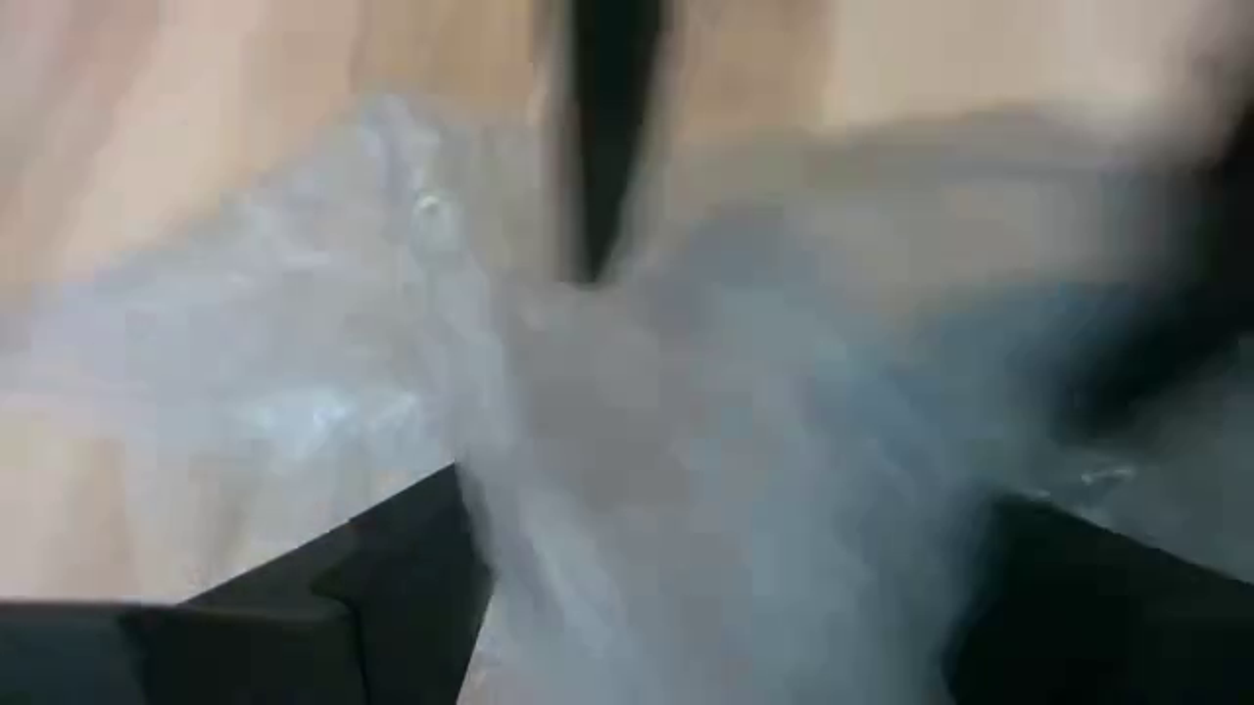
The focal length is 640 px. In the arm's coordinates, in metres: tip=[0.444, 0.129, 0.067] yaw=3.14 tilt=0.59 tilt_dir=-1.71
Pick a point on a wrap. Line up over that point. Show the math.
Wrap: pixel (647, 392)
Where the gripper would land: (646, 477)
Offset right in the image ~ 0.001 m
Offset up in the image ~ 0.023 m
Image right, in the arm's axes = (cos(yaw), sin(yaw)) = (cos(3.14), sin(3.14)) = (-1.000, 0.002)
Image up, in the arm's axes = (-sin(yaw), cos(yaw)) = (-0.002, -1.000)
Move = offset right * image right + offset up * image up = 0.001 * (-1.000, 0.002) + 0.023 * (-0.002, -1.000) = (-0.001, -0.023) m
Target = tip + move = (0.444, 0.129) + (-0.001, -0.023) = (0.443, 0.106) m
Distance to move = sqrt((-0.001)**2 + (-0.023)**2) = 0.023 m
Lined up already (within 0.02 m)? 0.023 >= 0.02, so no
